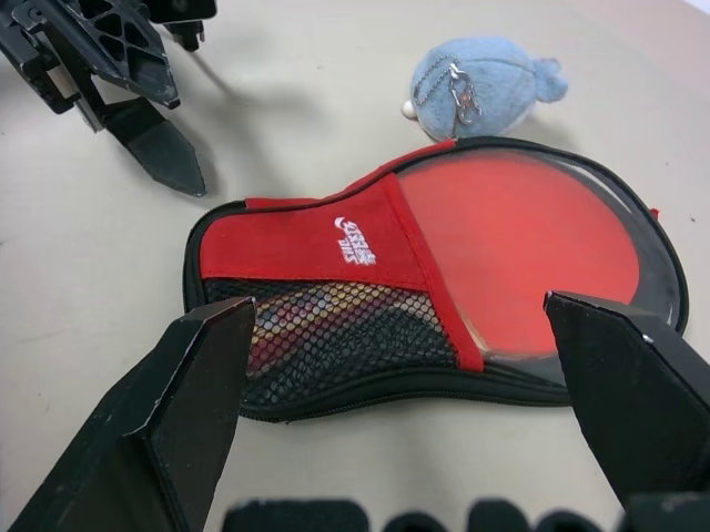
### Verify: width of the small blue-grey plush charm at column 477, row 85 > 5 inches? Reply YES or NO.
NO

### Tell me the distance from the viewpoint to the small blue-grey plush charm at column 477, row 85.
0.248 meters

